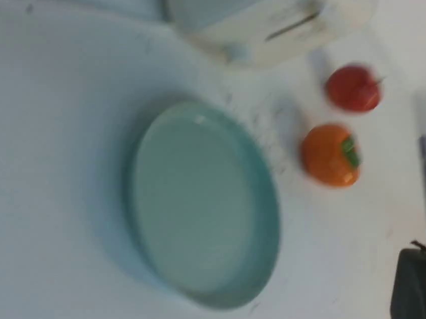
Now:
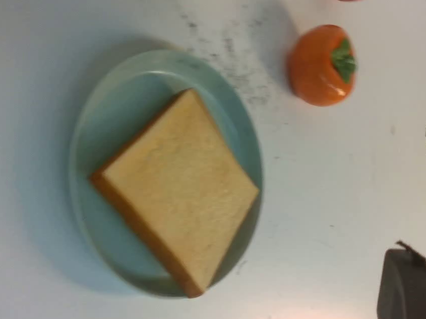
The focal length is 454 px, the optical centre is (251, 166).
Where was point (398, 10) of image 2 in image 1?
[392, 135]
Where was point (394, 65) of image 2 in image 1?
[387, 180]
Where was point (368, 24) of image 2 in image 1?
[367, 139]
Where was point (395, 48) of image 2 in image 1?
[389, 165]
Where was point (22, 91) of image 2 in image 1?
[96, 105]
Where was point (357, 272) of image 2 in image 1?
out of view
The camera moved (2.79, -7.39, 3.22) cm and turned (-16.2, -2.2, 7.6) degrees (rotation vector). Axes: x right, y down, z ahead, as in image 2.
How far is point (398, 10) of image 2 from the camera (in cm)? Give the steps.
Same point in image 1: (392, 135)
Lens distortion: small
With the camera's turn undone = (392, 135) rotated by (16.2, 2.2, -7.6) degrees = (407, -23)
Shift in y = -23 - 10 = -33 px
Pixels from centre = -23 - 166 = -189 px
Depth = (focal length * move down - pixels from centre * move ahead) / shift = (454 * (-7.39) - (-189) * 3.22) / (-33) = (-3355.06 - (-608.58)) / (-33) = -2746.48 / (-33) = 83.2 cm
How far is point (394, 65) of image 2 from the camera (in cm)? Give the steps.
Same point in image 1: (387, 180)
Lens distortion: small
With the camera's turn undone = (387, 180) rotated by (16.2, 2.2, -7.6) degrees = (404, 28)
Shift in y = 28 - 65 = -37 px
Pixels from centre = 28 - 166 = -138 px
Depth = (focal length * move down - pixels from centre * move ahead) / shift = (454 * (-7.39) - (-138) * 3.22) / (-37) = (-3355.06 - (-444.36)) / (-37) = -2910.7 / (-37) = 78.7 cm
